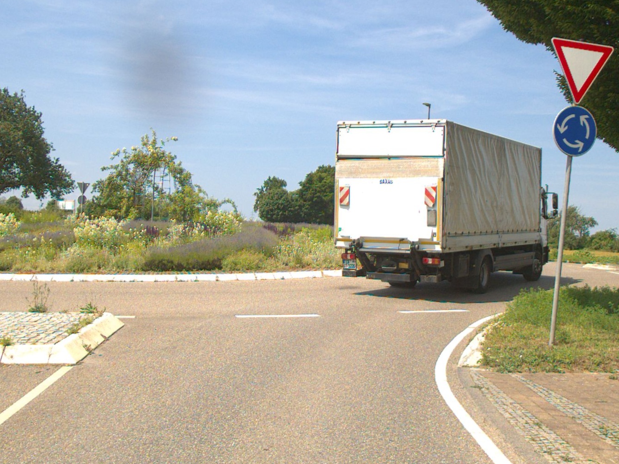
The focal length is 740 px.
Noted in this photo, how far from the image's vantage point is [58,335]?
8.77 meters

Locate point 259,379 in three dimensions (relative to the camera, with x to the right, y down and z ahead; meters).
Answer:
(-0.50, 1.41, 7.45)

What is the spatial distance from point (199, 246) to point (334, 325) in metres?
9.63

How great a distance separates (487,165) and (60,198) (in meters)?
60.6

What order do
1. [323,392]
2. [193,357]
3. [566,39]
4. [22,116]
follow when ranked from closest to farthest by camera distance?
[323,392]
[193,357]
[566,39]
[22,116]

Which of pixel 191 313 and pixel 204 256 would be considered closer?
pixel 191 313

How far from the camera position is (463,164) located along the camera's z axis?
15700 millimetres

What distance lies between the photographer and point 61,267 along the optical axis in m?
19.3

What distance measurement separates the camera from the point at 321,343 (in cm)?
979

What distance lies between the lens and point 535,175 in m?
20.6

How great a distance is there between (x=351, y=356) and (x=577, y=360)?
2.61 meters

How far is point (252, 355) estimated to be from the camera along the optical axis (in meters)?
8.79

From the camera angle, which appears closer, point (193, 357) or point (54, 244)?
point (193, 357)

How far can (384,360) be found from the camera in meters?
8.81

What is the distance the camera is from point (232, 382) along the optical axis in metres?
7.31

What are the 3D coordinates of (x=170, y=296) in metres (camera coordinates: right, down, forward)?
(-2.89, 1.28, 15.44)

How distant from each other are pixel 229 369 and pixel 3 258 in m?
14.1

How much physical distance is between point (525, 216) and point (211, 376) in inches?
563

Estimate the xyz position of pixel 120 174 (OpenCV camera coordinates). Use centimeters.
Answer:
(-740, -214, 2897)

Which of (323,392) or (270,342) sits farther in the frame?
(270,342)

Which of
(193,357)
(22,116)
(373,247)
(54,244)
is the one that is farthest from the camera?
(22,116)

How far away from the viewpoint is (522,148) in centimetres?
1978

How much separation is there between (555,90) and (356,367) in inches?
165
